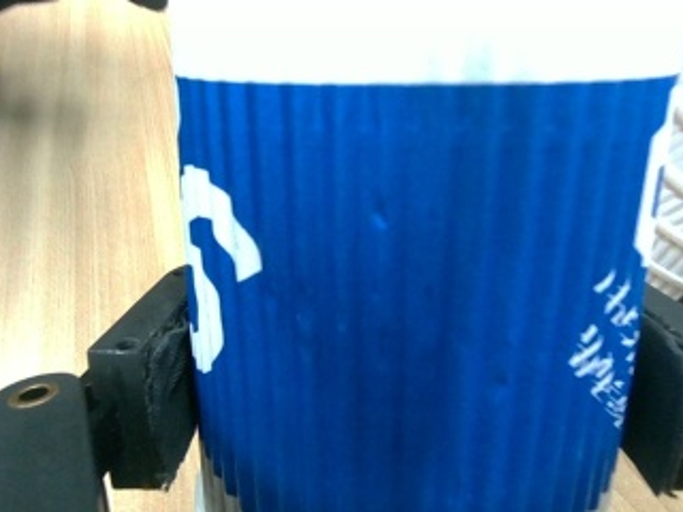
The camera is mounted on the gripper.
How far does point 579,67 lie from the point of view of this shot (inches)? It's 1.7 inches away.
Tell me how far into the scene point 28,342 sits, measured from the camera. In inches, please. Point 28,342 sits about 7.4 inches away.
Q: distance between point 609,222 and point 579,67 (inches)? roughly 0.7 inches
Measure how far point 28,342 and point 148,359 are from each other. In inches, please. Approximately 6.3 inches.
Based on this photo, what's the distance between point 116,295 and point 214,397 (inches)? About 6.3 inches, straight-line.
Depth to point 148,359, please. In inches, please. Estimated at 2.6 inches.
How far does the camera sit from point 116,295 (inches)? Point 116,295 sits about 8.0 inches away.
